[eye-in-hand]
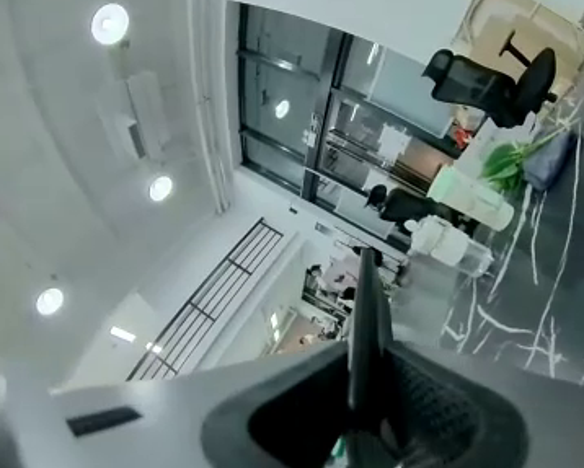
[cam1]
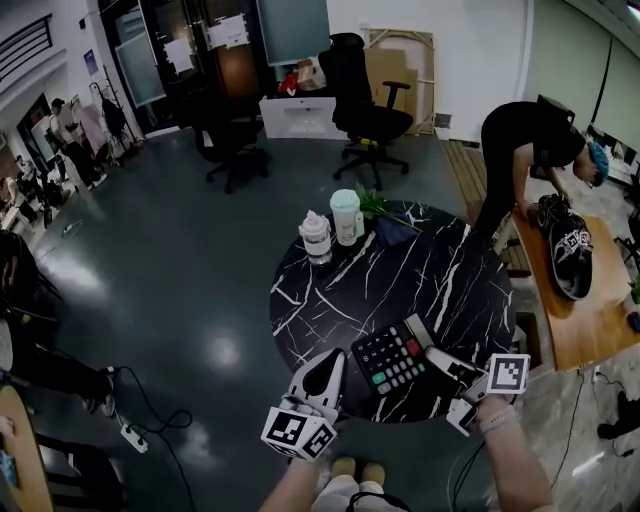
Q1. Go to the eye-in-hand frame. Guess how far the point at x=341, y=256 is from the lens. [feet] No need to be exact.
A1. 17 feet

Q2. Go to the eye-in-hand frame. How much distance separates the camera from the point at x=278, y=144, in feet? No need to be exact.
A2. 16 feet

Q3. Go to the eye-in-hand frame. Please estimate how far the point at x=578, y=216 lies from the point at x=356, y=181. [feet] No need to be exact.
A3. 14 feet

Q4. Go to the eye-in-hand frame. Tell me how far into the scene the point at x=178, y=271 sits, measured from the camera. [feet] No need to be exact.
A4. 18 feet

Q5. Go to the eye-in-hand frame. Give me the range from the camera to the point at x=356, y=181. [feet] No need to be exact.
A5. 14 feet

